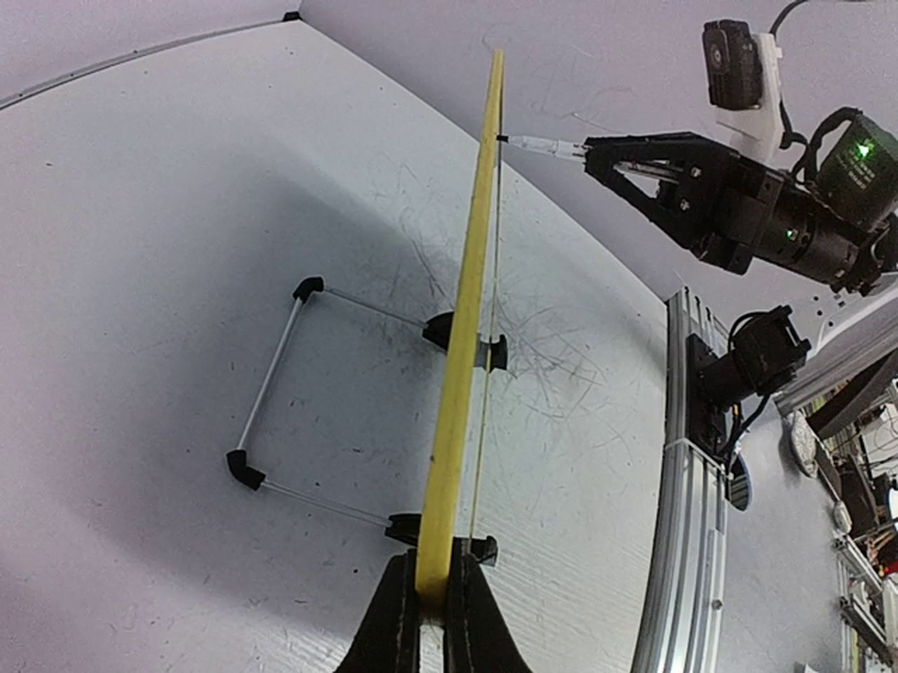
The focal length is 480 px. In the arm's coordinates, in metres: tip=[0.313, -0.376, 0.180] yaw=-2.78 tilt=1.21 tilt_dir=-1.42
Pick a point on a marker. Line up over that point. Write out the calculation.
Marker: at (556, 147)
Spot straight below the gripper: (274, 615)
Error right in the image: about 0.070 m
Error up in the image: about 0.225 m
Image right, in the arm's axes = (cos(yaw), sin(yaw)) = (cos(-2.78), sin(-2.78)) = (-0.935, -0.354)
Image up, in the arm's axes = (-sin(yaw), cos(yaw)) = (0.354, -0.935)
Move = error right * image right + error up * image up = 0.070 * (-0.935, -0.354) + 0.225 * (0.354, -0.935) = (0.014, -0.235) m
Goal = tip + move = (0.313, -0.376) + (0.014, -0.235) = (0.327, -0.611) m
Length of the move = sqrt(0.014^2 + (-0.235)^2) = 0.235 m
Already lined up (within 0.02 m)? 0.235 >= 0.02, so no
